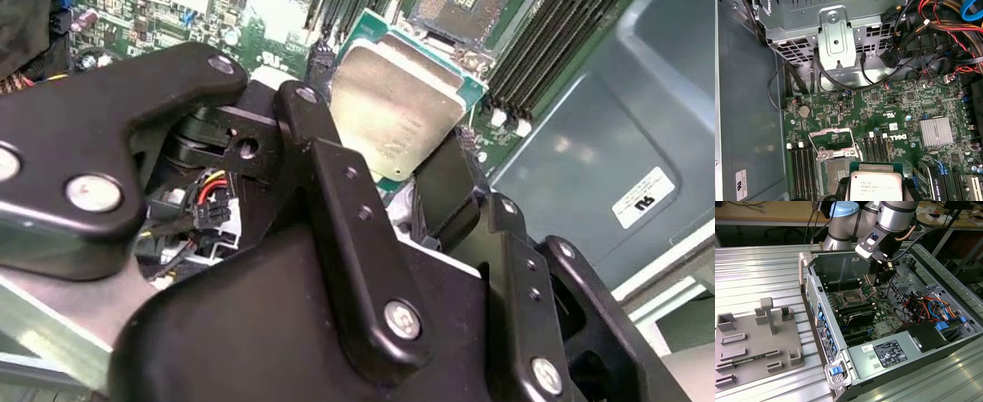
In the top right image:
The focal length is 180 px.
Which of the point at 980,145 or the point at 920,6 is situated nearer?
the point at 920,6

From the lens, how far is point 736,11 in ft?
0.759

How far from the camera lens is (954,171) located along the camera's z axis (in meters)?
0.273

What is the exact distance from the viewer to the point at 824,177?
11.54 inches

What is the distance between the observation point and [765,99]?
0.271 m

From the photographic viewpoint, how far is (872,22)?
0.789 ft

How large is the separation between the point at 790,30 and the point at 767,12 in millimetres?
43

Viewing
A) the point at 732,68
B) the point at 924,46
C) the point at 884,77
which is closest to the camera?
the point at 732,68

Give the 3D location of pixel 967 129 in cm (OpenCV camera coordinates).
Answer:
(18.9, 4.6, 28.4)

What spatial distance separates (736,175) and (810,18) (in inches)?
8.36

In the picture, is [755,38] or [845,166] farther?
[845,166]

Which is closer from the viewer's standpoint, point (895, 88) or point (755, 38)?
point (755, 38)

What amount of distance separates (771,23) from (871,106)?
188 millimetres

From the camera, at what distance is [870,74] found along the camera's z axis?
32.1 cm

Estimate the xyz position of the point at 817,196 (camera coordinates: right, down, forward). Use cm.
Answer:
(-5.2, 15.7, 29.0)

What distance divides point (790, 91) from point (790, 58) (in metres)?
0.062

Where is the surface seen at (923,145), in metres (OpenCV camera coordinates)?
(0.118, 0.071, 0.282)

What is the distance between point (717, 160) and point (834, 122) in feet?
0.574

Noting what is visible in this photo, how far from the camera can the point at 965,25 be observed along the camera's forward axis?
0.680 feet

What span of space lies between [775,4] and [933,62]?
0.246m

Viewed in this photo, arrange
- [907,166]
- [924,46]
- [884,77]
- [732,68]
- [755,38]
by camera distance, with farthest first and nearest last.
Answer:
1. [884,77]
2. [907,166]
3. [755,38]
4. [924,46]
5. [732,68]

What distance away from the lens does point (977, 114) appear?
0.256 m

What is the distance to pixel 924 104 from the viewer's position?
11.64 inches
